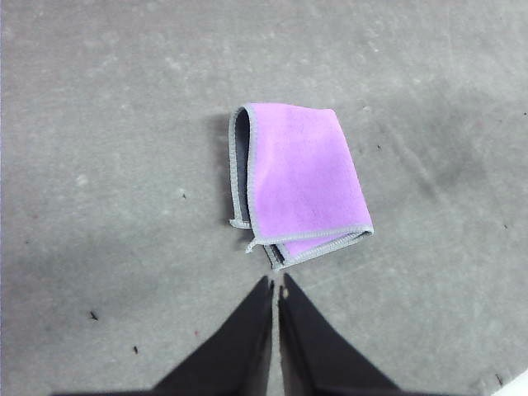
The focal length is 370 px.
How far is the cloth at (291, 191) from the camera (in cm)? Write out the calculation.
Actual size ~ 14.2 cm
Edge pixels: (263, 103), (312, 257)
Size in the image = sqrt((312 - 263)**2 + (257 - 103)**2) = 162 px
Distance = focal length * actual size / size in the image = 370 * 14.2 / 162 = 32.4 cm
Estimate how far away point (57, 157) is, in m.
0.30
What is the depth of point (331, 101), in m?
0.41
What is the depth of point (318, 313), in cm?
10.1
